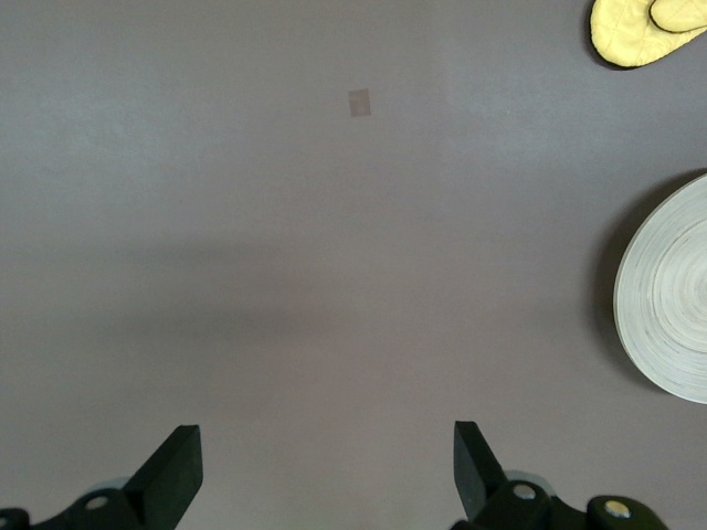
Prompt: Compute the depth of the spot at (681, 316) in camera coordinates.
Response: 529 mm.

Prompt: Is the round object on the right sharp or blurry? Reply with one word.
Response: Sharp

Prompt: I'm checking: the spot at (32, 32) further than 320 mm from the camera?
Response: Yes.

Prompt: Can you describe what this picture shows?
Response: A plain grey surface seen from above, with a round whitish object and part of a yellow item at the right, and two dark gripper fingers at the bottom.

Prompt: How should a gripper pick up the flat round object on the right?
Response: Grip it by its edge

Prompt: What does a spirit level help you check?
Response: It helps you check whether a surface is perfectly horizontal or vertical.

